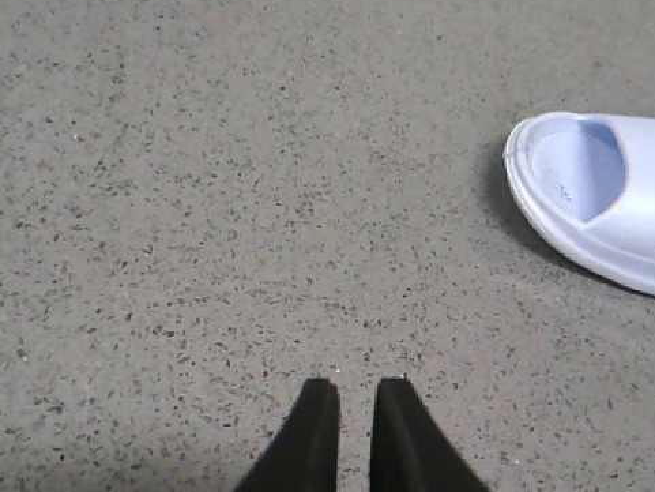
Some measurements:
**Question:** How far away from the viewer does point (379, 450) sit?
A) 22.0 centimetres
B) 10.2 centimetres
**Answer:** B

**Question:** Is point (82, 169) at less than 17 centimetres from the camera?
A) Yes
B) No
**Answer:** B

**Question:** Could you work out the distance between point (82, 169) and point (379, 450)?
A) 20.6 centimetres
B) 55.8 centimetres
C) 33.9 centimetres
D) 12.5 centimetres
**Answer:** A

